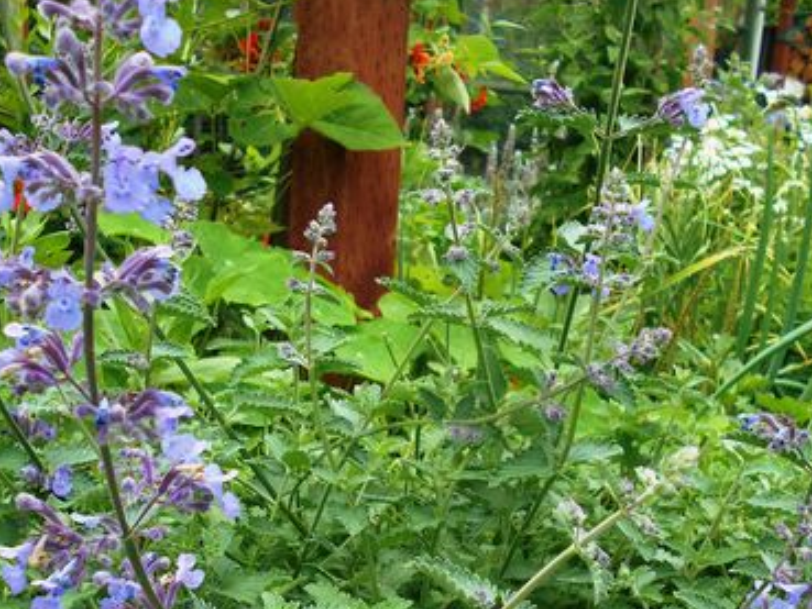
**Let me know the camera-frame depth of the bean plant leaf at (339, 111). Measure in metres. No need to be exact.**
About 1.39 metres.

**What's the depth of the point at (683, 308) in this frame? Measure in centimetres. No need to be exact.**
The point at (683, 308) sits about 168 centimetres away.

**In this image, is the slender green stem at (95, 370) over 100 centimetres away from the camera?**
No.

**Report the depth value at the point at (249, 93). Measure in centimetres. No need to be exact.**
Looks like 145 centimetres.

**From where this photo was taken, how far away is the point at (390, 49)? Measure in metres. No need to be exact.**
It's roughly 1.44 metres from the lens.

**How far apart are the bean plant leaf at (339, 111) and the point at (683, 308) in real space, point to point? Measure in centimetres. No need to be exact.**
Straight line: 43 centimetres.

